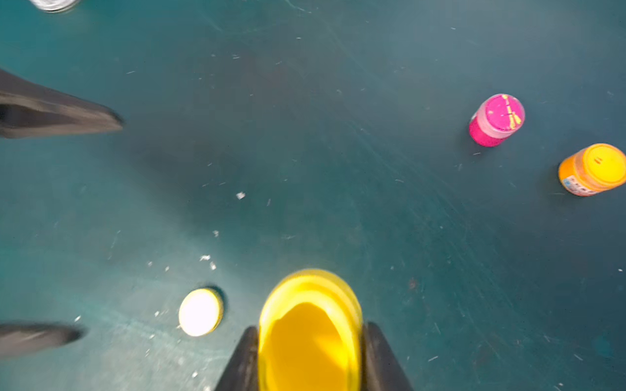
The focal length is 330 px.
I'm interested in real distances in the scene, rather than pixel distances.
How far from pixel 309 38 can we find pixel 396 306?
26.9 cm

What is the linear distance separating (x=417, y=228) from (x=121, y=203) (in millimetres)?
283

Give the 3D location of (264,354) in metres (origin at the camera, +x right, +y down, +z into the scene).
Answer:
(-0.012, 0.037, 0.088)

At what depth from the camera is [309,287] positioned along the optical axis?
0.092 metres

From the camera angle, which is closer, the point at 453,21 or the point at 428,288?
the point at 428,288

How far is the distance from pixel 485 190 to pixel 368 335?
0.260 metres

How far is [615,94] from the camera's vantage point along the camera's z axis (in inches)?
12.61

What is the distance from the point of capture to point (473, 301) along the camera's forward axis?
285 mm

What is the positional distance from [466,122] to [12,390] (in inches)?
18.16

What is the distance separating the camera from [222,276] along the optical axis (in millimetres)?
302

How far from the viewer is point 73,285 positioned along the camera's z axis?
1.014ft

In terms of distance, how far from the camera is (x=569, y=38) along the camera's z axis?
0.338 meters

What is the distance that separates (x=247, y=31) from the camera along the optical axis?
36.4cm

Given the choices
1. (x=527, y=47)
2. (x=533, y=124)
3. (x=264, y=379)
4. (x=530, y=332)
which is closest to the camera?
(x=264, y=379)

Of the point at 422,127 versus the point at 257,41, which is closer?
the point at 422,127

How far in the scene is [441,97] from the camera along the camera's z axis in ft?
1.083

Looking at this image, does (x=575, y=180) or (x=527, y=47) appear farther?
(x=527, y=47)

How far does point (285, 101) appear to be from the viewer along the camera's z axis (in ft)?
1.115

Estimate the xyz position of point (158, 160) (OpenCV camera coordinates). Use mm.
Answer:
(-158, -35, 333)

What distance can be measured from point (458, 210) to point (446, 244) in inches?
1.23

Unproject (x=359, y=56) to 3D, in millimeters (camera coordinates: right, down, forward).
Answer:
(50, -141, 347)

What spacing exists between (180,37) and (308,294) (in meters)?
0.374

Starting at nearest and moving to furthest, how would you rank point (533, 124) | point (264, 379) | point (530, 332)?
point (264, 379), point (530, 332), point (533, 124)
